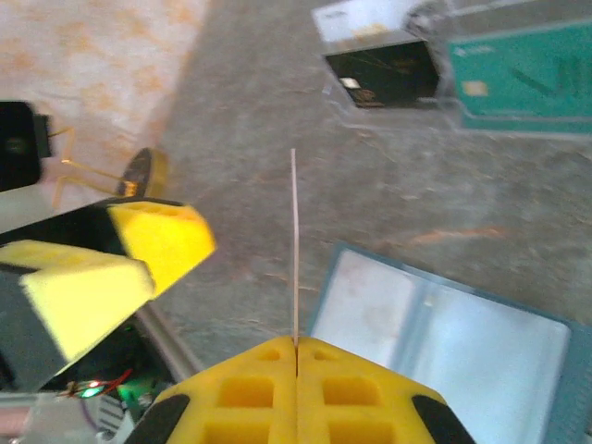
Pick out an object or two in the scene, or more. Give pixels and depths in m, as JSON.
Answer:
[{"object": "card holder", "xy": [444, 333], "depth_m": 0.192}]

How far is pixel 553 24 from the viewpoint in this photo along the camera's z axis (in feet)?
0.510

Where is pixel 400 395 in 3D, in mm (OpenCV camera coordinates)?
(18, 31, 63)

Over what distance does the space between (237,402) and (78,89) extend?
2.283 ft

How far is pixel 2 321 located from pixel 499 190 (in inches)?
9.33

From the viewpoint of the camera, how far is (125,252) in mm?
199

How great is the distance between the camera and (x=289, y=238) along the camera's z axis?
0.310 meters

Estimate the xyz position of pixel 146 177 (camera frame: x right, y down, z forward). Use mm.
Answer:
(-231, -63, 544)

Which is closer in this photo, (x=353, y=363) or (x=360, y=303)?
(x=353, y=363)

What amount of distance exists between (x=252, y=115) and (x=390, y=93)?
7.96 inches

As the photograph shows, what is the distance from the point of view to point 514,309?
0.175m

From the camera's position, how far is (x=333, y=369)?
0.238 feet

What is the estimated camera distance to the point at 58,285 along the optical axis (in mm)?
125

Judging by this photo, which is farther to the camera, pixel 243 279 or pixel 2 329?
pixel 243 279

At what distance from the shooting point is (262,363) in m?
0.075

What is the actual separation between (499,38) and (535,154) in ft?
0.211

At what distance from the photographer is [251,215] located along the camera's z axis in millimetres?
358

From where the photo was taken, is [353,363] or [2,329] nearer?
[353,363]
